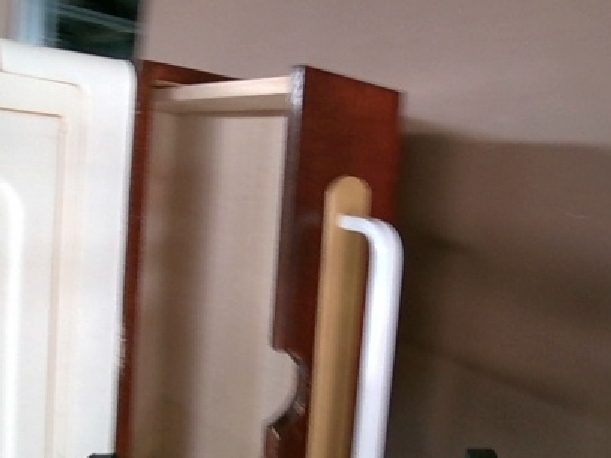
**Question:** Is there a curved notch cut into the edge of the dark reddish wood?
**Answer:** Yes, the dark reddish wood has a curved notch cut into its edge.

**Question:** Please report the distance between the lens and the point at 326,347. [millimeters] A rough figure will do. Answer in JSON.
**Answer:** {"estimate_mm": 322}

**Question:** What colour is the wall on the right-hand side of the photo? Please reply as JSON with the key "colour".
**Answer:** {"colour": "brown"}

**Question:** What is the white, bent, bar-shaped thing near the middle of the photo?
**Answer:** A handle

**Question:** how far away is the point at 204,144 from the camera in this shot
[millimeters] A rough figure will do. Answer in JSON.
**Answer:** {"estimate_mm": 435}

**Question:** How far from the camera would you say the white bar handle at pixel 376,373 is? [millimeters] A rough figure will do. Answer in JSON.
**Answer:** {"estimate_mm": 317}

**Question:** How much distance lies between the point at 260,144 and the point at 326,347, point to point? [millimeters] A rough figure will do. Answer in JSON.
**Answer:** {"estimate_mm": 168}

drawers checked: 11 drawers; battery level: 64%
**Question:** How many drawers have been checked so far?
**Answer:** 11 drawers

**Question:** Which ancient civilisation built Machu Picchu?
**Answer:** The Inca

